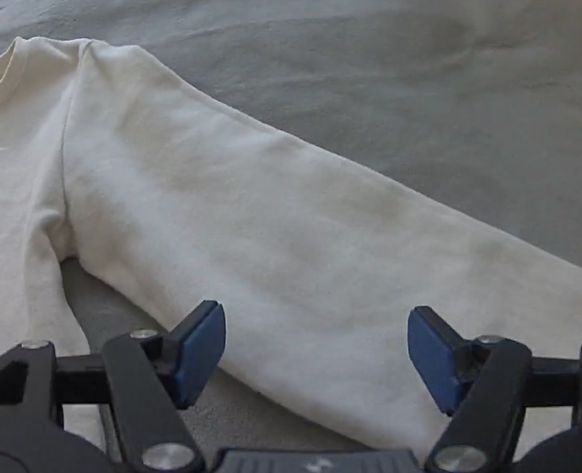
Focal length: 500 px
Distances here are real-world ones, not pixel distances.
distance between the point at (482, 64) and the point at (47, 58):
28 centimeters
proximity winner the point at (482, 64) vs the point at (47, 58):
The point at (482, 64)
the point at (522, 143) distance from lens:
22 centimeters
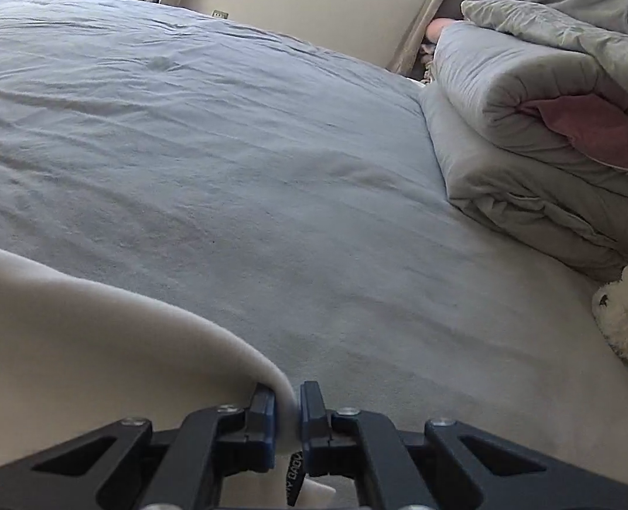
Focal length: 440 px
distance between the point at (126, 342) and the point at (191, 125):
36 centimeters
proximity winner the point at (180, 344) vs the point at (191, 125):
The point at (180, 344)
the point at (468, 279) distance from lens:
37 centimeters
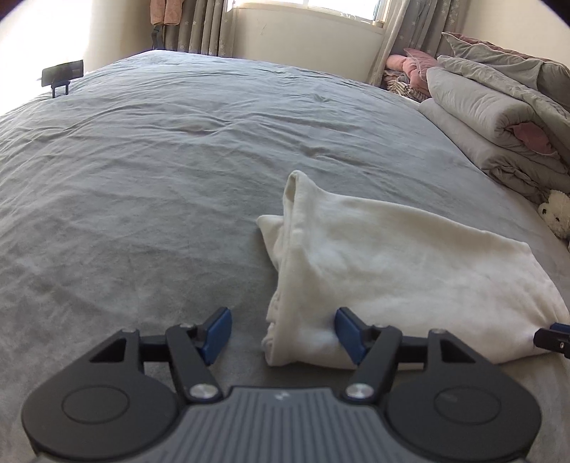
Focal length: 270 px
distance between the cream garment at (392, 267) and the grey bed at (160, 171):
25 centimeters
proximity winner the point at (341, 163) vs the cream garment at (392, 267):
The cream garment at (392, 267)
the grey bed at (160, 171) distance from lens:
26 centimeters
